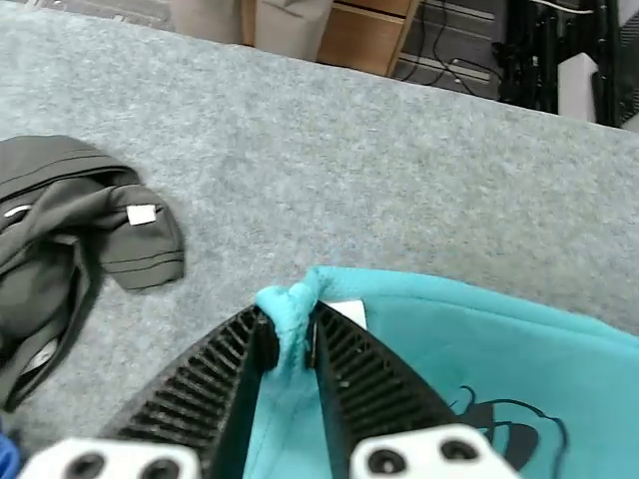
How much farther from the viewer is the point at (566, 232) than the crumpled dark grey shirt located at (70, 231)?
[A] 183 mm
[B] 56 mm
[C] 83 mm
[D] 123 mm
[B] 56 mm
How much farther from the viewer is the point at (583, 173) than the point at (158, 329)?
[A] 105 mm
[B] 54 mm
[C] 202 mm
[B] 54 mm
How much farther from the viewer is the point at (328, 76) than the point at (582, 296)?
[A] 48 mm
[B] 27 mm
[A] 48 mm
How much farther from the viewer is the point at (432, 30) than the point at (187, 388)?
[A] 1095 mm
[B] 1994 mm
[A] 1095 mm
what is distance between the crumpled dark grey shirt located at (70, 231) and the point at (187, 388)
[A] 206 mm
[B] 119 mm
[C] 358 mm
[A] 206 mm
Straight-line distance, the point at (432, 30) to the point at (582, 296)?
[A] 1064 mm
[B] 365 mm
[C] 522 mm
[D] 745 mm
[A] 1064 mm
